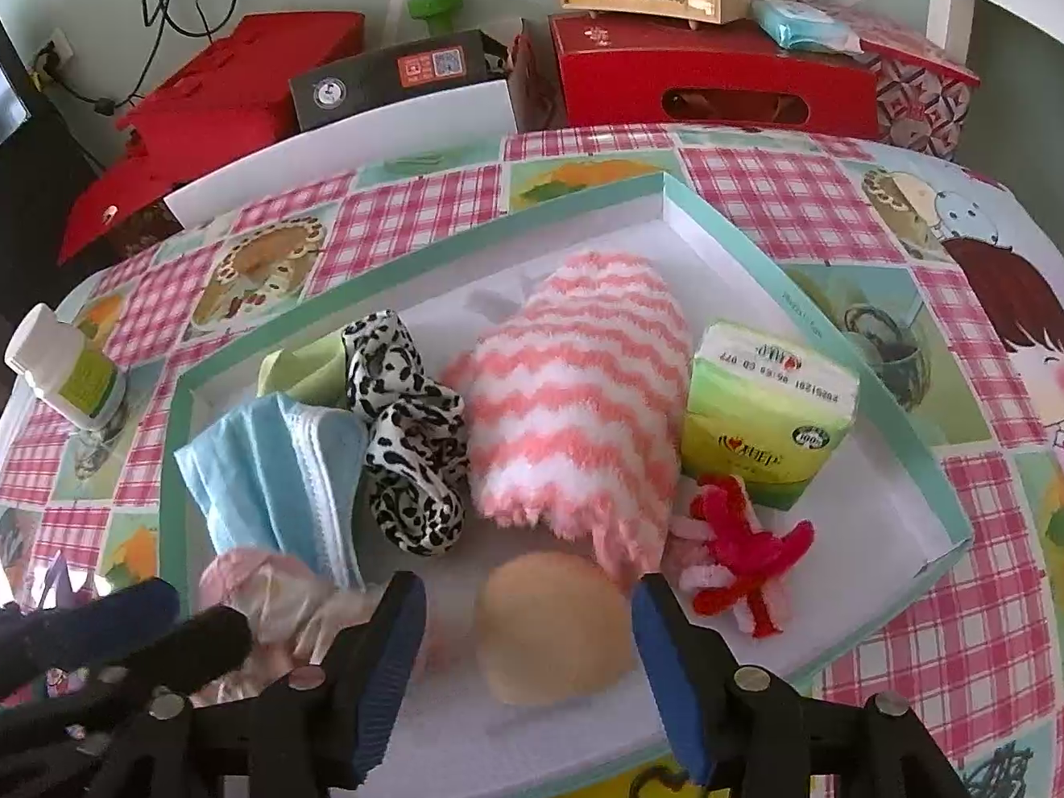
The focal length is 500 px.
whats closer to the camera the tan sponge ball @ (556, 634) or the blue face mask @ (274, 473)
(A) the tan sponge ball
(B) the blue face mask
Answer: A
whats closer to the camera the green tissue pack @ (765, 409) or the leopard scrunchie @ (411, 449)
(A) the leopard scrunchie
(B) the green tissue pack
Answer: B
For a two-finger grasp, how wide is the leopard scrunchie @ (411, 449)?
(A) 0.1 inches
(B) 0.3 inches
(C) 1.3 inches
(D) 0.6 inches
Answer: C
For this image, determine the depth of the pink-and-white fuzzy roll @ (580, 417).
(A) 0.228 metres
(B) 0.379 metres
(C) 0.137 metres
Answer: C
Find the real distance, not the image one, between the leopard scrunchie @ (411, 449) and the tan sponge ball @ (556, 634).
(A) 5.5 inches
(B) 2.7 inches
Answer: B
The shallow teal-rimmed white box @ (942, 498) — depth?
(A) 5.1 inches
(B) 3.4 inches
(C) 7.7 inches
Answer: A
